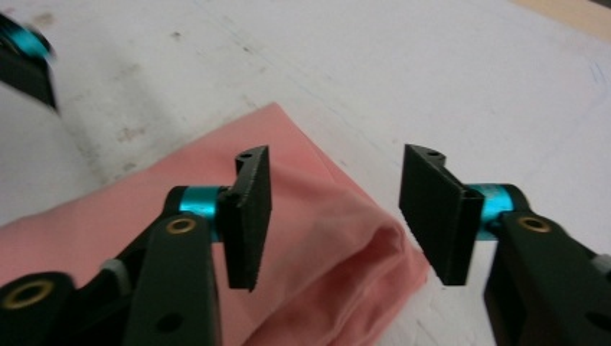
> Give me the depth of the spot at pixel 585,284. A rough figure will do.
It's about 5 cm away.
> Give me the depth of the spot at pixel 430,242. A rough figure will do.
It's about 9 cm away.
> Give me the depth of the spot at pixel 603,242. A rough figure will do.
It's about 17 cm away.
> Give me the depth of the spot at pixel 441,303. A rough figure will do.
It's about 16 cm away.
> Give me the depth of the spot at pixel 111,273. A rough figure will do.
It's about 6 cm away.
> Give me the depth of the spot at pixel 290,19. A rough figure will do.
It's about 29 cm away.
